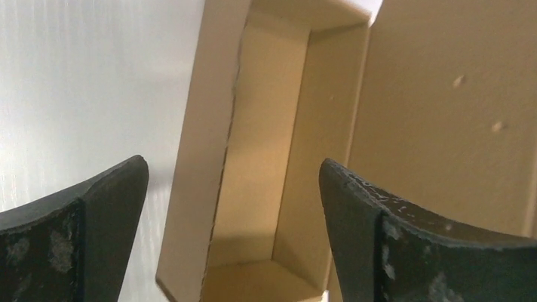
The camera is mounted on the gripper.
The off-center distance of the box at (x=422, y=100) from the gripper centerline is 102 millimeters to the right.
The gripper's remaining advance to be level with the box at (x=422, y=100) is 40 millimeters.
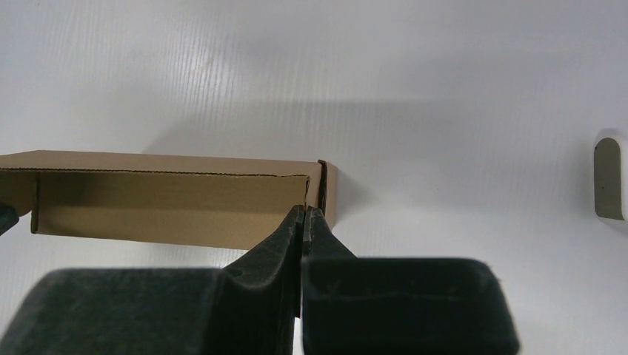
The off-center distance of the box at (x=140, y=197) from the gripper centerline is 98 millimeters to the left.
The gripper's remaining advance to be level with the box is 27 millimeters.
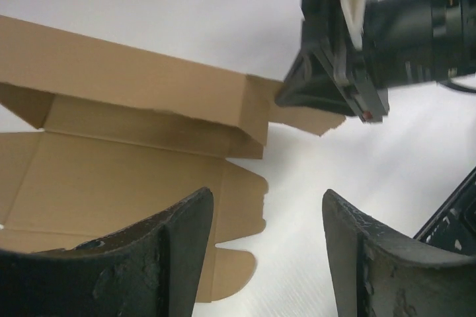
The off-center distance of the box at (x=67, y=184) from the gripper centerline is 187 millimeters to the left.
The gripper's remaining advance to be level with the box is 63 millimeters.
